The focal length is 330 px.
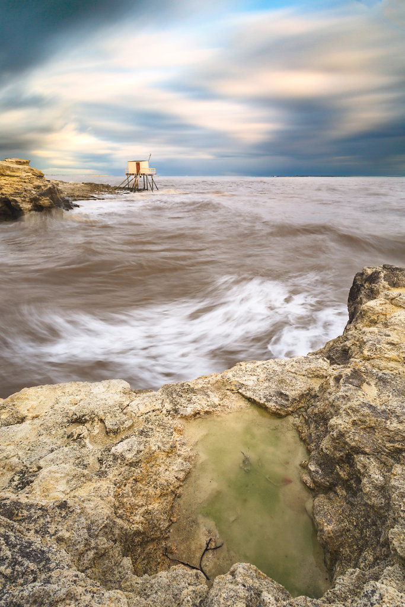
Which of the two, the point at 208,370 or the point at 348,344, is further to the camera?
the point at 208,370

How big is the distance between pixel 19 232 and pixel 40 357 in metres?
9.35

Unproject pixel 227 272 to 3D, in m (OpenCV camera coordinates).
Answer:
(0.57, -0.69, 7.61)

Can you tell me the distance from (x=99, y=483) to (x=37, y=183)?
14.5 m

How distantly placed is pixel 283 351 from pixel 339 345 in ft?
5.59

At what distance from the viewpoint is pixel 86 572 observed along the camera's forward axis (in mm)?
1080

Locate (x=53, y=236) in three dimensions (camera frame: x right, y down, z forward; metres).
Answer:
(-5.03, -2.24, 11.26)

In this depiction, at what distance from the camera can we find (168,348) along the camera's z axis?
14.0ft

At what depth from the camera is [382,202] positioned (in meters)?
21.0

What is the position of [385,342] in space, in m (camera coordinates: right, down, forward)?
(1.09, 0.24, 2.01)

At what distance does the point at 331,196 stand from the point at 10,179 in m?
22.4

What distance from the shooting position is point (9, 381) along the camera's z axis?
3.49 metres

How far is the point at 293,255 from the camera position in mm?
9180

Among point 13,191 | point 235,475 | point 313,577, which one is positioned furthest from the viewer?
point 13,191

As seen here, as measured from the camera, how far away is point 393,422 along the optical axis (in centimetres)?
144

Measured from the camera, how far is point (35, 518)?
116 cm

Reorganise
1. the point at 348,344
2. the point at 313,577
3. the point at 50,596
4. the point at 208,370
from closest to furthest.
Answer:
the point at 50,596 → the point at 313,577 → the point at 348,344 → the point at 208,370

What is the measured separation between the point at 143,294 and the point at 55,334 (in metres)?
2.09

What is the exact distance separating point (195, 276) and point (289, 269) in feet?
7.26

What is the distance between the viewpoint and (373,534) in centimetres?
122

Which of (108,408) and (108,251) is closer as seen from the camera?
(108,408)

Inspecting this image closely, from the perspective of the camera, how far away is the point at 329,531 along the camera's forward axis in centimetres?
128

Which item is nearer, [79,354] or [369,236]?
[79,354]
